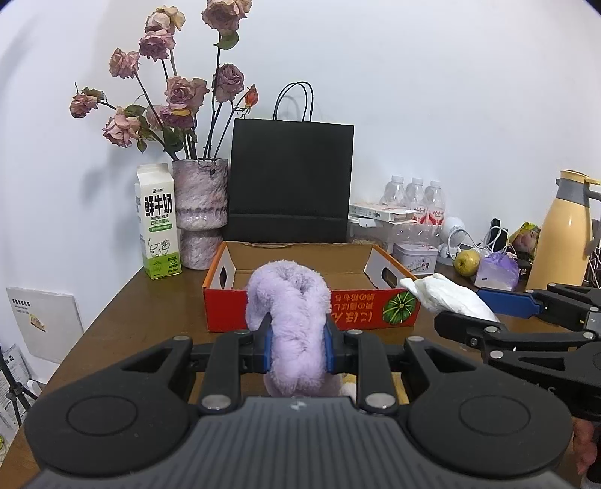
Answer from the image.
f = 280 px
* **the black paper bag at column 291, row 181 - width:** 25.2 cm
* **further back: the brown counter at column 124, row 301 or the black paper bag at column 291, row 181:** The black paper bag
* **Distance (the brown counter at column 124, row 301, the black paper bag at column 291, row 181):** 40.6 cm
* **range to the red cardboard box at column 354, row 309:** 39.3 cm
